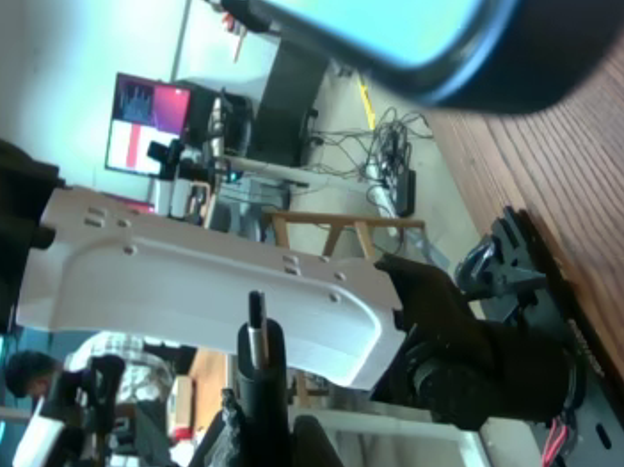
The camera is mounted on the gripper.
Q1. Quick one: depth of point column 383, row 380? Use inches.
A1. approx. 13.1 in

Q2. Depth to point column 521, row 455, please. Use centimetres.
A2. approx. 183.6 cm

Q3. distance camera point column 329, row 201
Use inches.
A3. approx. 128.7 in

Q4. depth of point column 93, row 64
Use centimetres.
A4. approx. 351.6 cm

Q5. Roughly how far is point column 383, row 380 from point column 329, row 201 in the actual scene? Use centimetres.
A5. approx. 294.9 cm

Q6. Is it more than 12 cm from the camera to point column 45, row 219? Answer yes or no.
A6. yes

